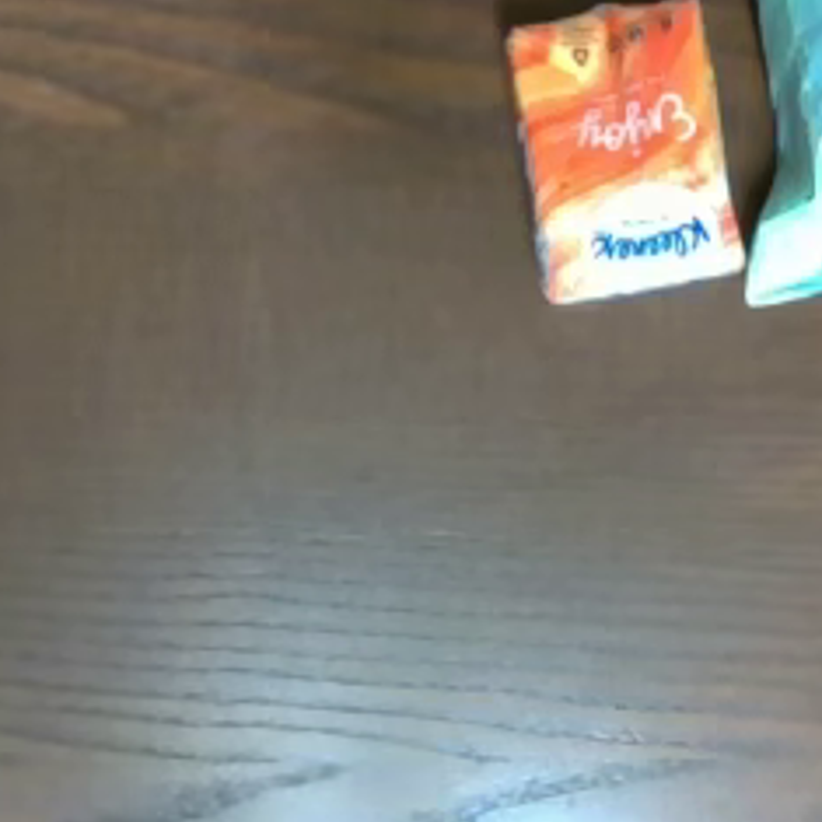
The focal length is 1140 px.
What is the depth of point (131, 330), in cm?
32.0
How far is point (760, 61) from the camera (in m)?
0.33
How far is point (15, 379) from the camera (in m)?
0.32
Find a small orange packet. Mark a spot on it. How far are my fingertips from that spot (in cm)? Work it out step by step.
Where the fingertips would meet: pixel (492, 778), depth: about 9.5 cm
Small orange packet: pixel (638, 222), depth: about 29.0 cm
Ahead = object depth - fingertip depth = 29.0 - 9.5 = 19.5 cm
Right of the fingertips: about 3.5 cm
Down from the fingertips: about -7.3 cm
Total distance = sqrt(ahead^2 + right^2 + down^2) = sqrt(19.5^2 + 3.5^2 + (-7.3)^2) = 21.1 cm
